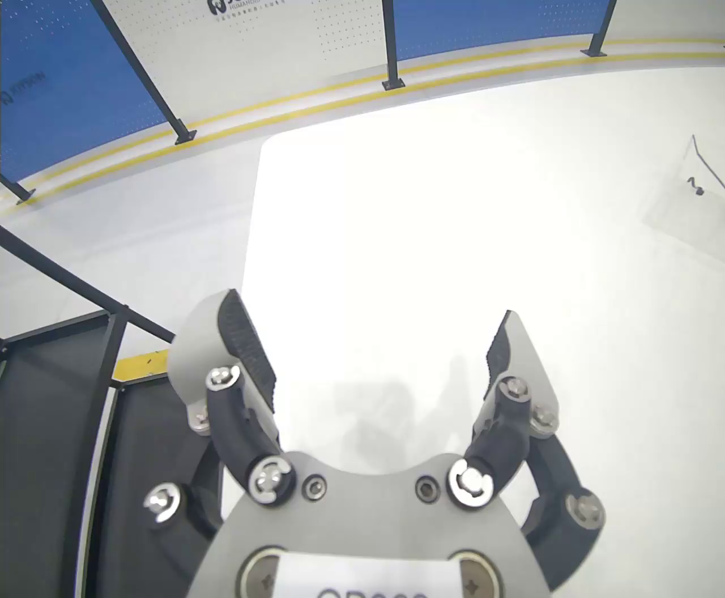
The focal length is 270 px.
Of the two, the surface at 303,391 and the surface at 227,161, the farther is the surface at 227,161.
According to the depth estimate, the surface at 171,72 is 1160 mm from the camera.
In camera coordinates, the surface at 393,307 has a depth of 213 mm.
